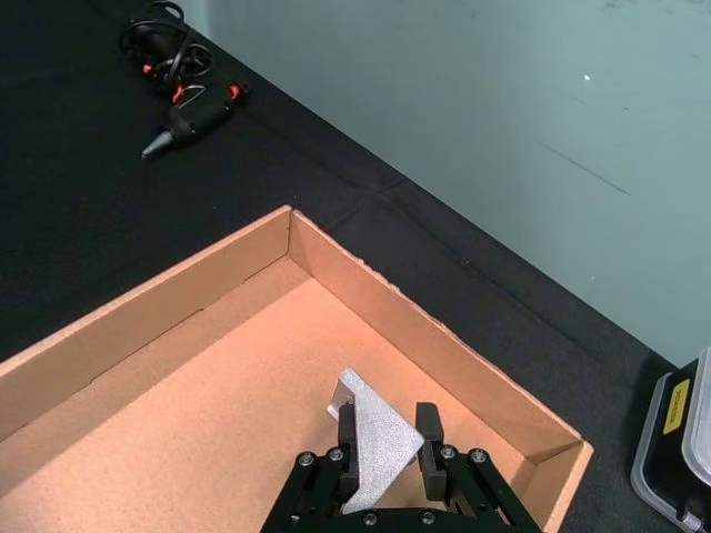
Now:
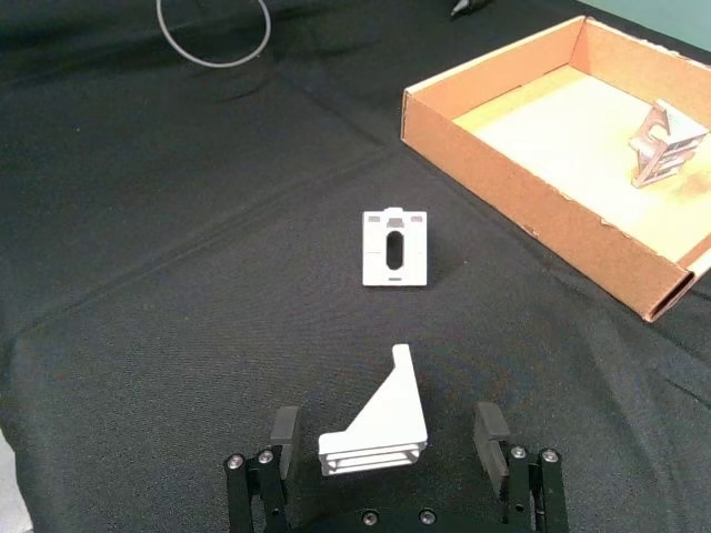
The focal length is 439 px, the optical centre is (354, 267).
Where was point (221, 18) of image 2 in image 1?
out of view
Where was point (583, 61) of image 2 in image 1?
[303, 257]
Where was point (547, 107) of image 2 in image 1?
[228, 356]
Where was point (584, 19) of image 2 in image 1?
[291, 211]
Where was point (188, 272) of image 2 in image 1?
out of view
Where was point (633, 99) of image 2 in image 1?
[361, 324]
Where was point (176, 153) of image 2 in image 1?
out of view
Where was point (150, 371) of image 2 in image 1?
out of view
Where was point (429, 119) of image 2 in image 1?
out of view
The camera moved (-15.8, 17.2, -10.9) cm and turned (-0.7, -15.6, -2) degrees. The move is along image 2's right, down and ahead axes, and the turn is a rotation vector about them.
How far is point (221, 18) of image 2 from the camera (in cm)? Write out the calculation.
Same point in image 1: out of view, so can't triangulate
Depth by eye ≈ 44.5 cm
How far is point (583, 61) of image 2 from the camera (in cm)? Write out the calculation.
Same point in image 1: (303, 257)
Lens distortion: small
Without the rotation = (303, 257) rotated by (0.7, 15.6, 2) degrees = (424, 252)
Shift in y = 252 - 61 = 191 px
Pixels from centre = 252 - 267 = -15 px
Depth = (focal length · move down - pixels from centre · move ahead) / shift = (439 · 17.2 - (-15) · (-10.9)) / 191 = (7550.8 - 163.5) / 191 = 7387.3 / 191 = 38.7 cm
